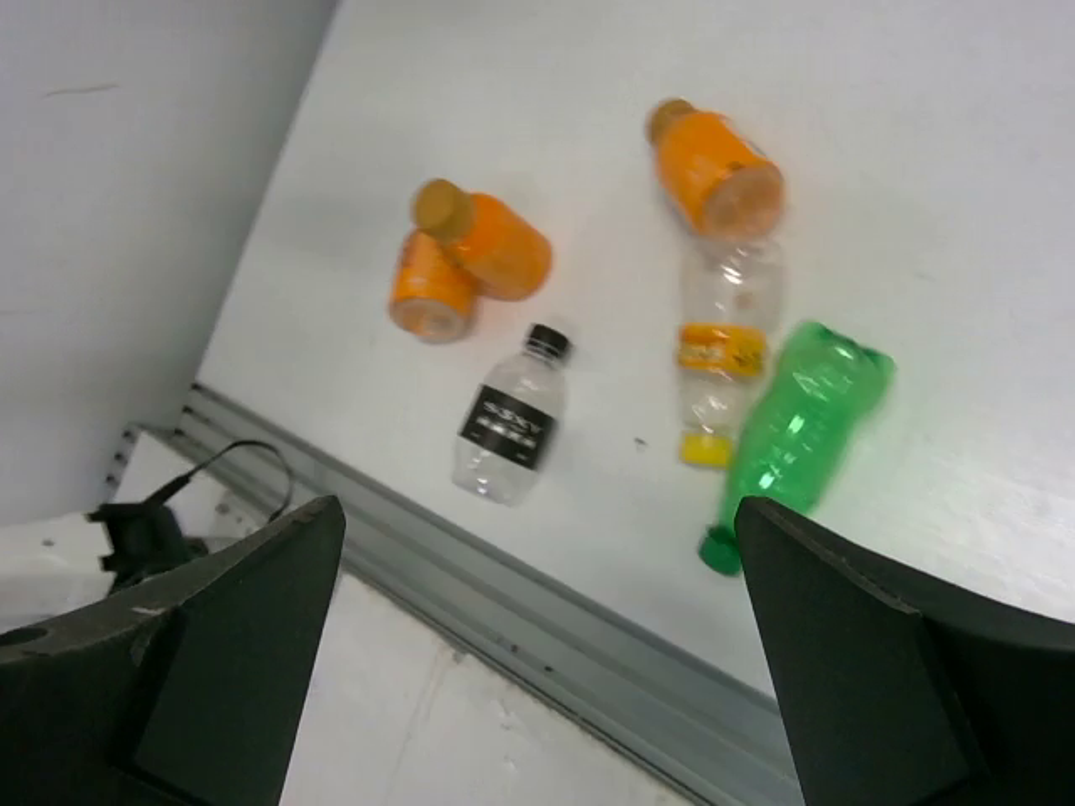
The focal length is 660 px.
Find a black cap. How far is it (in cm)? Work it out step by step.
Position in the image: (546, 340)
Endpoints: (529, 332), (569, 350)
Size in the image = √((569 − 529)² + (350 − 332)²) = 44 px
Physical size ≈ 3.3 cm
Distance = focal length × physical size ÷ size in the image = 660 × 3.3 ÷ 44 = 49.5 cm
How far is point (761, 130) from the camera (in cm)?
47.1
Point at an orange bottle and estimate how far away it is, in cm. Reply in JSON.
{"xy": [476, 227], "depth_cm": 47.1}
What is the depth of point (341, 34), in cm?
76.5
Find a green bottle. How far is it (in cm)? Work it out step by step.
Position in the image: (830, 378)
Endpoints: (743, 433), (830, 477)
Size in the image = √((830 − 743)² + (477 − 433)²) = 97 px
Physical size ≈ 5.3 cm
Distance = focal length × physical size ÷ size in the image = 660 × 5.3 ÷ 97 = 36.1 cm
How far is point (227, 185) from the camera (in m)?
0.81
